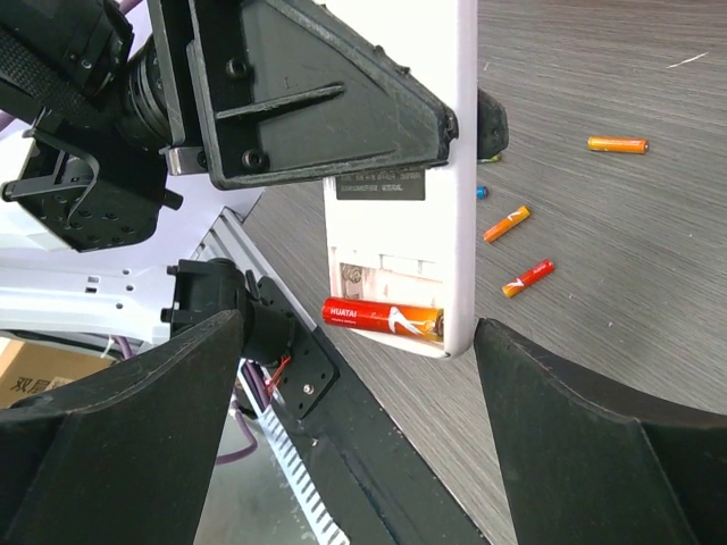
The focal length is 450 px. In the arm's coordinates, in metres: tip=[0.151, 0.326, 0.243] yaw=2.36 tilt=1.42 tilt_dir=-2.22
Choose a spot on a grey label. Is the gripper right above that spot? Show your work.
Grey label: at (384, 184)
Spot straight below the gripper: (356, 325)
Gap right in the picture ≈ 0.031 m
Gap up in the picture ≈ 0.028 m
Picture right, in the arm's axes = (cos(yaw), sin(yaw)) = (cos(2.36), sin(2.36)) = (-0.710, 0.704)
Picture up, in the arm's axes = (-sin(yaw), cos(yaw)) = (-0.704, -0.710)
Move = gap right × picture right + gap up × picture up = 0.031 × (-0.710, 0.704) + 0.028 × (-0.704, -0.710) = (-0.042, 0.002) m
New position = tip + move = (0.151, 0.326) + (-0.042, 0.002) = (0.109, 0.328) m
Distance to move = √((-0.042)² + 0.002²) = 0.042 m
Lined up (within 0.02 m)? 0.042 ≥ 0.02, so no
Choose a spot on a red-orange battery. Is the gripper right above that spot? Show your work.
Red-orange battery: at (420, 323)
Spot straight below the gripper: (356, 325)
Gap right in the picture ≈ 0.026 m
Gap up in the picture ≈ -0.006 m
Picture right, in the arm's axes = (cos(yaw), sin(yaw)) = (cos(2.36), sin(2.36)) = (-0.710, 0.704)
Picture up, in the arm's axes = (-sin(yaw), cos(yaw)) = (-0.704, -0.710)
Move = gap right × picture right + gap up × picture up = 0.026 × (-0.710, 0.704) + (-0.006) × (-0.704, -0.710) = (-0.014, 0.023) m
New position = tip + move = (0.151, 0.326) + (-0.014, 0.023) = (0.137, 0.349) m
Distance to move = √((-0.014)² + 0.023²) = 0.027 m
Lined up (within 0.02 m)? 0.027 ≥ 0.02, so no
